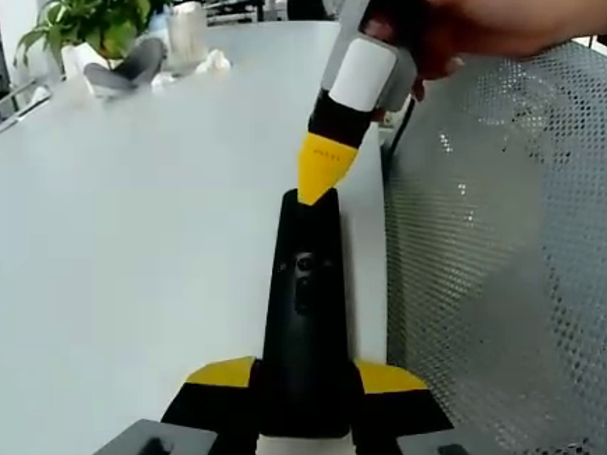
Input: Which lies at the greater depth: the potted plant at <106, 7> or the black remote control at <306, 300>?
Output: The potted plant.
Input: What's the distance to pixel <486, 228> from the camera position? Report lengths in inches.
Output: ~5.3 in.
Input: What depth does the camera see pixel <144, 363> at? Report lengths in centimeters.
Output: ~12.4 cm.
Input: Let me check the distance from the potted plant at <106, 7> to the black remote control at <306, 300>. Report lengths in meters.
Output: ~0.626 m.
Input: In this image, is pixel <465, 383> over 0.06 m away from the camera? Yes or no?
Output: Yes.
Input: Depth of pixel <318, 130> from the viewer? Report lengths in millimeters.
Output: ~129 mm.
